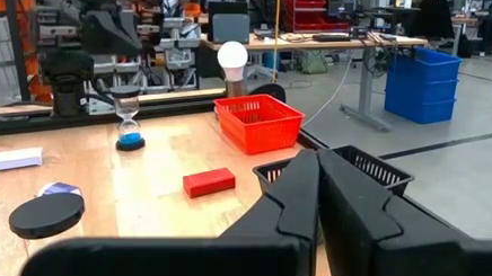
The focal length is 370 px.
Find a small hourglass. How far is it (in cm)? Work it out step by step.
Location: (131, 142)
Edge pixels: (124, 85), (131, 150)
Apparent size = √((131 − 124)² + (150 − 85)²) = 65 px
True size ≈ 10.5 cm
Distance = focal length × true size / apparent size = 370 × 10.5 / 65 = 59.8 cm
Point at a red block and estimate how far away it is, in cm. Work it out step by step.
Location: (201, 184)
Edge pixels: (183, 188), (233, 177)
Apparent size = √((233 − 183)² + (188 − 177)²) = 51 px
True size ≈ 6.4 cm
Distance = focal length × true size / apparent size = 370 × 6.4 / 51 = 46.4 cm
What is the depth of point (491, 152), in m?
2.621
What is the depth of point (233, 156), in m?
0.579
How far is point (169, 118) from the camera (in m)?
0.742
